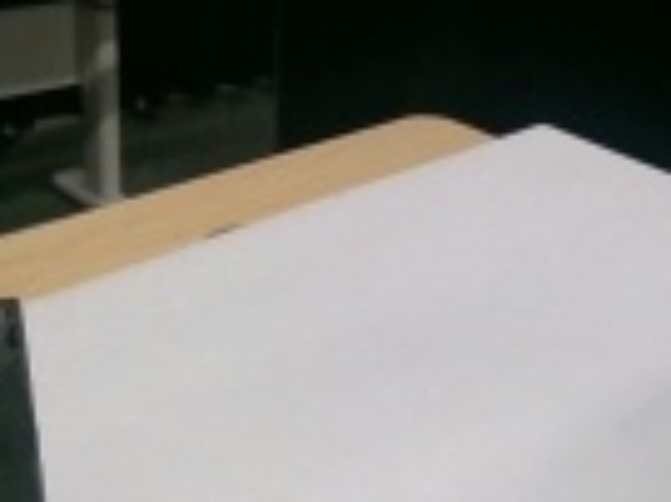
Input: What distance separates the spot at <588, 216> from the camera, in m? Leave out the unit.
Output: 0.606
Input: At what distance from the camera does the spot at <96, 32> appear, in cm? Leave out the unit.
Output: 197.7
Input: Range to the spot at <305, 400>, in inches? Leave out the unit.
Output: 17.2
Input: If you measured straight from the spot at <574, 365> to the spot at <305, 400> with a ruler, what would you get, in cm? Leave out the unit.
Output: 12.2
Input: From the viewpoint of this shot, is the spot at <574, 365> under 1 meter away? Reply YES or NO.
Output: YES
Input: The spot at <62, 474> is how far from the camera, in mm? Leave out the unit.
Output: 390
